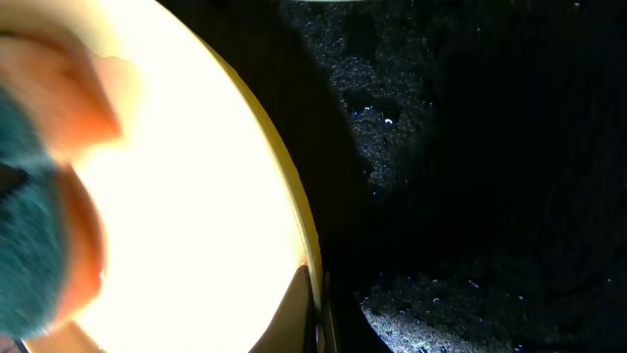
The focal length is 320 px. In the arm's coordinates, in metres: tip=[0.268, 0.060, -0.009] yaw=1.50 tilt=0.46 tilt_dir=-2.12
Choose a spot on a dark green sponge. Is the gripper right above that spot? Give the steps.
Dark green sponge: at (33, 244)
Where the gripper would land: (319, 279)
Gap right in the picture ≈ -0.115 m
Gap up in the picture ≈ -0.001 m
Picture right, in the arm's axes = (cos(yaw), sin(yaw)) = (cos(1.50), sin(1.50)) = (0.071, 0.997)
Picture up, in the arm's axes = (-sin(yaw), cos(yaw)) = (-0.997, 0.071)
Move = gap right * picture right + gap up * picture up = -0.115 * (0.071, 0.997) + (-0.001) * (-0.997, 0.071) = (-0.007, -0.115) m
New position = tip + move = (0.268, 0.060) + (-0.007, -0.115) = (0.261, -0.055) m
Distance to move = sqrt((-0.007)^2 + (-0.115)^2) = 0.115 m
Lined up (within 0.02 m)? 0.115 >= 0.02, so no
